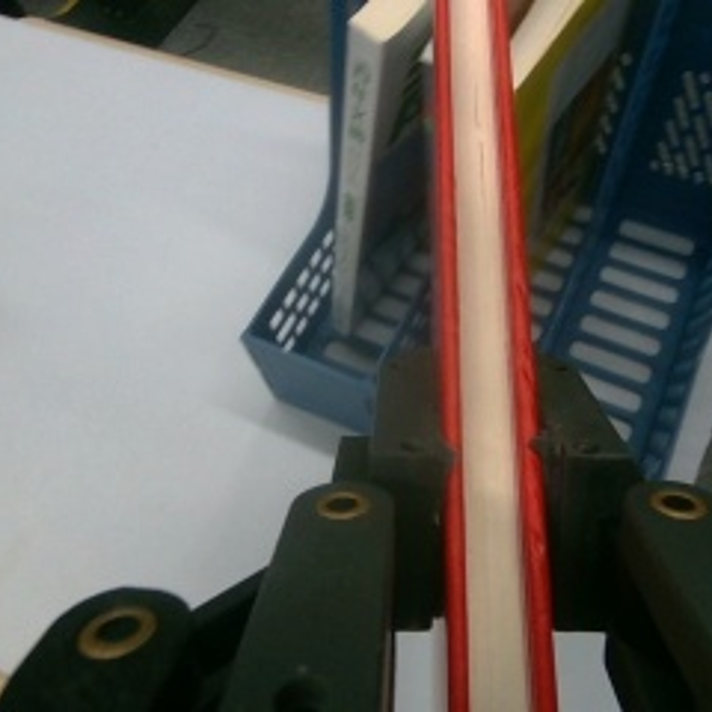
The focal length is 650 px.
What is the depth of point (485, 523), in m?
0.079
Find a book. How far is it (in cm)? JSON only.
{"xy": [502, 666], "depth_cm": 7.4}
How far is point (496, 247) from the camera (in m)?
0.095
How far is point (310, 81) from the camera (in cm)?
156.3
